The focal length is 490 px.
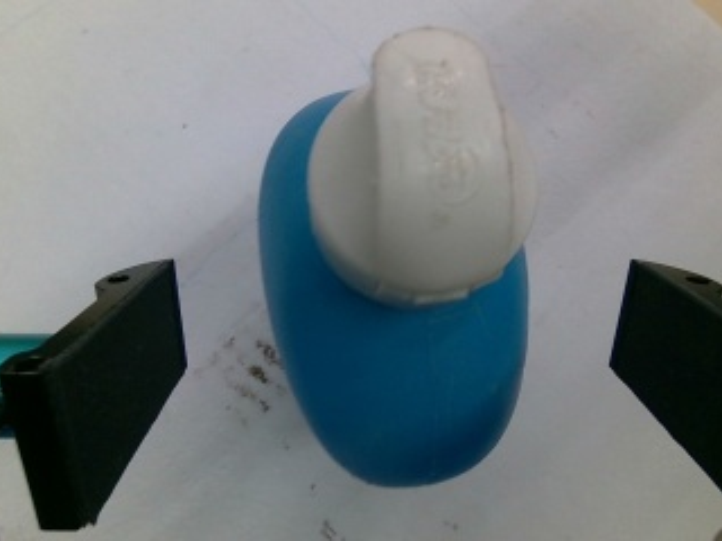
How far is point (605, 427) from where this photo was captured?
249mm

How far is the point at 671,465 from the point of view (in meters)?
0.248

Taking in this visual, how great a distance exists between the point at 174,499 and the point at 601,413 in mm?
213

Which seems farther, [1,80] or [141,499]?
[1,80]

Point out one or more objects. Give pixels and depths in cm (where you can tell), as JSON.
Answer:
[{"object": "white sheet", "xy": [46, 170], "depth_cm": 25.4}, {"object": "blue bottle", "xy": [395, 373]}, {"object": "white cap", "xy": [420, 170]}]

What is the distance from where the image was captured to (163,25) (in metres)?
0.279

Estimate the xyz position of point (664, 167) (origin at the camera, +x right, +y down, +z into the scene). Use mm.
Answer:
(177, -60, 286)

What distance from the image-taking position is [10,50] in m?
0.267

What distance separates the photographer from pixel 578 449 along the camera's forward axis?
0.246 metres

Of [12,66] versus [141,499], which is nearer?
[141,499]

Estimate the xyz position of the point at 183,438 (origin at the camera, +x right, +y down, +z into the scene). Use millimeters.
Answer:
(-84, 80, 230)

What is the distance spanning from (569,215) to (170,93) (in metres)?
0.232

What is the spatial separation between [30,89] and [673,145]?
367mm

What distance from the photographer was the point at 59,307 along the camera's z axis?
0.238 metres

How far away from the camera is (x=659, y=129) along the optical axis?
291 mm

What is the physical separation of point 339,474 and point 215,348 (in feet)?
0.281

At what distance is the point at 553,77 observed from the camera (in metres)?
0.294

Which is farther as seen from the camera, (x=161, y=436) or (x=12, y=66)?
(x=12, y=66)
